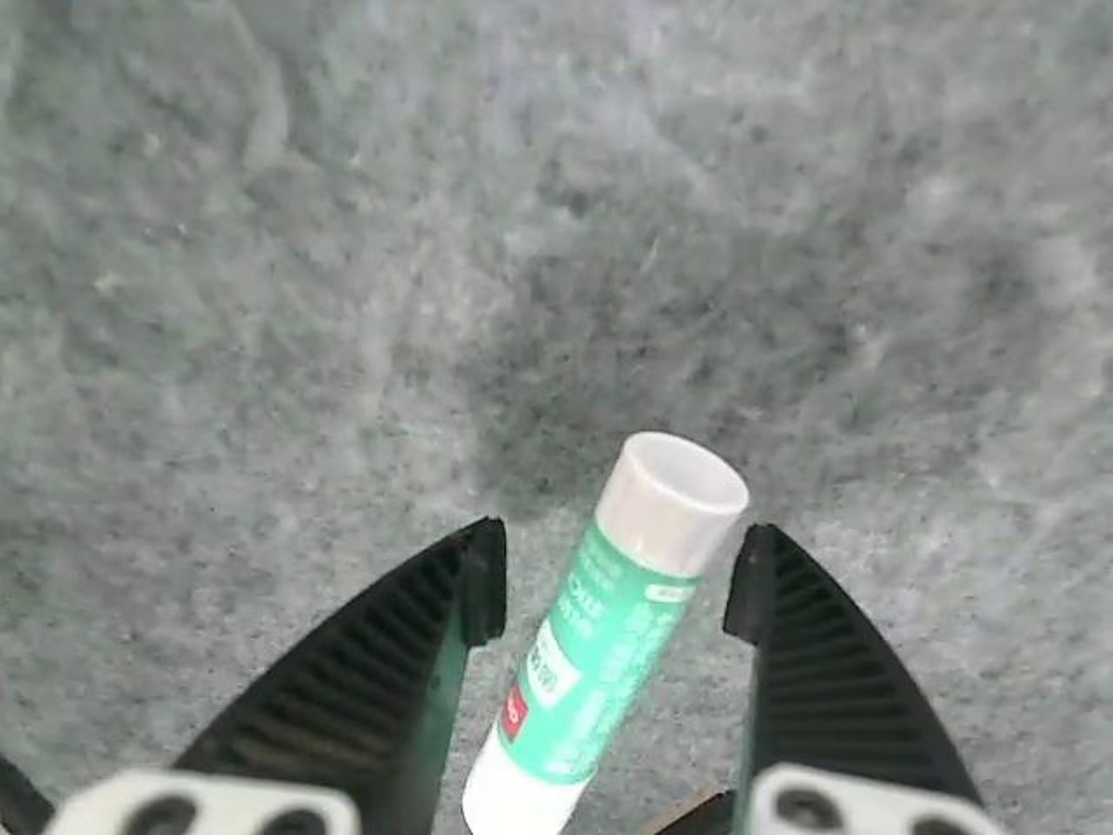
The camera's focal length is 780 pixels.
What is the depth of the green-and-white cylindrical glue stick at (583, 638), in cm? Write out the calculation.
True size ≈ 1.7 cm
Opposite edges: (543, 619), (648, 669)
Apparent size = sqrt((648 - 543)^2 + (669 - 619)^2) = 116 px
Depth = focal length * true size / apparent size = 780 * 1.7 / 116 = 11.4 cm
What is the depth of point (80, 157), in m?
0.105
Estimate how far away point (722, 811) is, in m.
0.163
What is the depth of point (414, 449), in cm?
12.4
